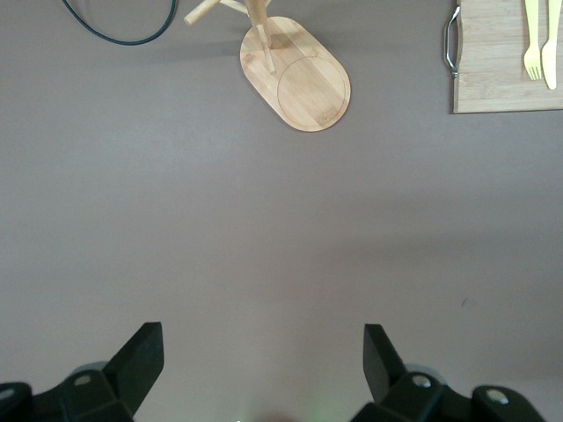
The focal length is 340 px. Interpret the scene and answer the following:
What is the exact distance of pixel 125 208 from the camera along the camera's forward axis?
0.647 metres

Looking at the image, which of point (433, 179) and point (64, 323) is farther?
point (64, 323)

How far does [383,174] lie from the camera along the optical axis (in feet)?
2.066

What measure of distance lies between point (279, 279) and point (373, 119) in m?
0.347

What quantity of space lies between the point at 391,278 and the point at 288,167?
291 mm

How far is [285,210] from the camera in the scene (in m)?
0.642

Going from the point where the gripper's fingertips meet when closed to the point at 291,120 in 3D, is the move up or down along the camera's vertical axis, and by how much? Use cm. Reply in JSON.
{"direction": "up", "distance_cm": 23.0}

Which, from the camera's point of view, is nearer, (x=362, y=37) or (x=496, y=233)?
(x=362, y=37)

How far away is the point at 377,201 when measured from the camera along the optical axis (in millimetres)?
637

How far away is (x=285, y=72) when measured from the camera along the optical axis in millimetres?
596

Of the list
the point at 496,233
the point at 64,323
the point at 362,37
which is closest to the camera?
the point at 362,37

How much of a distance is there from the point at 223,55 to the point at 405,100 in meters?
0.335

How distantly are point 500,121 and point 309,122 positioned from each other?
0.348 m

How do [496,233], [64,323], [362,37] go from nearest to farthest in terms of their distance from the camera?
1. [362,37]
2. [496,233]
3. [64,323]

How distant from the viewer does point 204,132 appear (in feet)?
2.047

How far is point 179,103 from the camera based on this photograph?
617 mm

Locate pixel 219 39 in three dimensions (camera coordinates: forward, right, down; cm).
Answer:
(60.0, -11.5, -31.1)

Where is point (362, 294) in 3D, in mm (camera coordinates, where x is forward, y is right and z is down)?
(664, 153, 155)

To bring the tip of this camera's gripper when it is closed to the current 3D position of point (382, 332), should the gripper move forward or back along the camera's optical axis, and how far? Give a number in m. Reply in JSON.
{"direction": "back", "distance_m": 0.024}

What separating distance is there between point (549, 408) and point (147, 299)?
0.842 m

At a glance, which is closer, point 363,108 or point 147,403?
point 363,108

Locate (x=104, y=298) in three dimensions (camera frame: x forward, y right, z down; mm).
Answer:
(675, -359, 167)

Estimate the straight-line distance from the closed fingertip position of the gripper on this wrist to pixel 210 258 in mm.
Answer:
512

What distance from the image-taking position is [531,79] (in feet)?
1.919

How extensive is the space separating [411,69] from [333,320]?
49.0 cm

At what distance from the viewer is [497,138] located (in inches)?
24.26

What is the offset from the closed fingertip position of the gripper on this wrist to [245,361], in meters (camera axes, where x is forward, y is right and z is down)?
(0.525, -0.068, 0.236)
